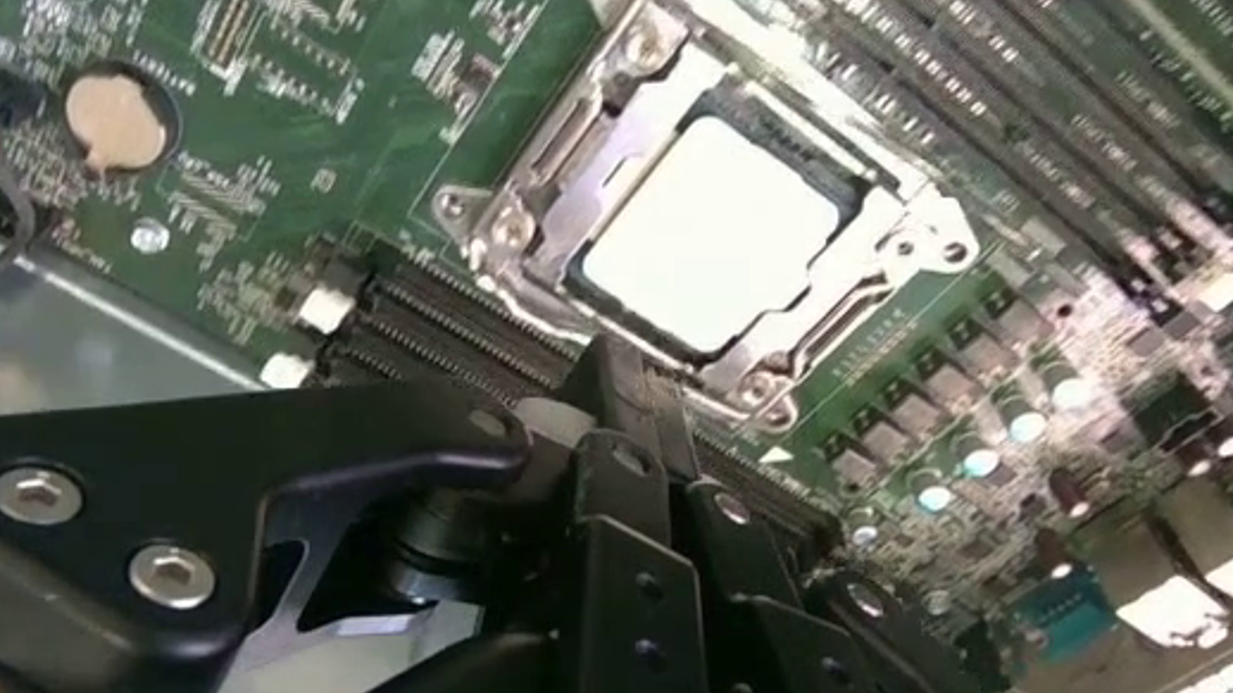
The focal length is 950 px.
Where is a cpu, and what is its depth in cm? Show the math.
Pixel: (717, 234)
Edge pixels: (652, 326), (772, 154)
Span in pixels = √((772 - 652)² + (326 - 154)²) = 210 px
Physical span ≈ 4.4 cm
Distance = focal length × physical span / span in pixels = 950 × 4.4 / 210 = 19.9 cm
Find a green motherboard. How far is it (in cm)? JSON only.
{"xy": [248, 20], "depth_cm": 18.3}
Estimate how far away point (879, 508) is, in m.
0.252
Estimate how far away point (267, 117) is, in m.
0.194
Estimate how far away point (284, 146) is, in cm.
19.8
